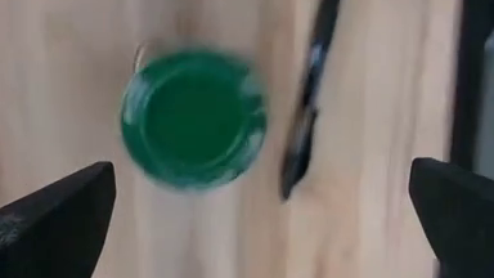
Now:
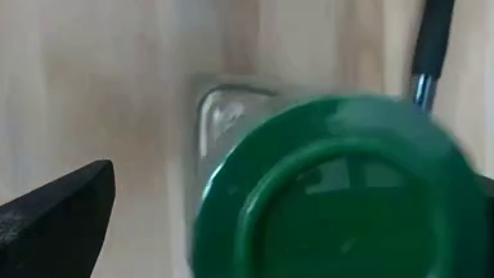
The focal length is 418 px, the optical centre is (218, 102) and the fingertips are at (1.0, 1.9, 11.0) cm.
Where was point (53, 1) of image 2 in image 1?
out of view
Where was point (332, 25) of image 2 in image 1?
[255, 6]
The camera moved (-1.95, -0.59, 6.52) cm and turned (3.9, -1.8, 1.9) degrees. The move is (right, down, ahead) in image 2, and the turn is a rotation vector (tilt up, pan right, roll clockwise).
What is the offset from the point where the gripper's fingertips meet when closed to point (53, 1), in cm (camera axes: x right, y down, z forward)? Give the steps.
Same point in image 1: out of view, so can't triangulate
Estimated depth ≈ 15.3 cm
Right of the camera = (x − centre x) × depth / focal length = (53 − 218) × 15.3 / 418 = -6.0 cm
Down from the camera = (y − centre y) × depth / focal length = (1 − 102) × 15.3 / 418 = -3.7 cm
Offset = (right, down, depth) − fingertips = (-6.0, -3.7, 15.3) − (1.0, 1.9, 11.0) = (-7.0, -5.6, 4.3) cm
Is that point where the fingertips would close? no
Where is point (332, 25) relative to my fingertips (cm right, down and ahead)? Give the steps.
Same point in image 1: (255, 6)
Lens distortion: small
Without the rotation = (255, 6) rotated by (-3.9, 1.8, -1.9) degrees = (265, 34)
Parallax in x = 265 − 332 = -67 px
Pixels from centre = 265 − 218 = 47 px
Depth = (focal length × move right − pixels from centre × move ahead) / parallax = (418 × (-1.95) − 47 × 6.52) / (-67) = (-815.1 − 306.44) / (-67) = -1121.54 / (-67) = 16.7 cm
Right of the camera = (x − centre x) × depth / focal length = (332 − 218) × 16.7 / 418 = 4.6 cm
Down from the camera = (y − centre y) × depth / focal length = (25 − 102) × 16.7 / 418 = -3.1 cm
Offset = (right, down, depth) − fingertips = (4.6, -3.1, 16.7) − (1.0, 1.9, 11.0) = (3.6, -5.0, 5.7) cm
Is that point where the fingertips would close? no
